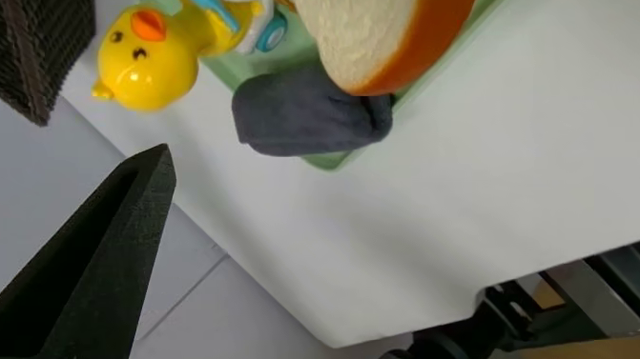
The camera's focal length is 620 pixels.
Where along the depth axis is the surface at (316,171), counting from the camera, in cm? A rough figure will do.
52 centimetres
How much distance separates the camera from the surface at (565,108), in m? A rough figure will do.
0.29 metres
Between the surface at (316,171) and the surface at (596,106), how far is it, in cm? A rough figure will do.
28 centimetres
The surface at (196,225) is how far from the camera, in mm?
895 millimetres
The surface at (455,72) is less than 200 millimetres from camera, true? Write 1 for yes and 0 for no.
0
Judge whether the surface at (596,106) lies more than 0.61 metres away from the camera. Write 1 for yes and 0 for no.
0
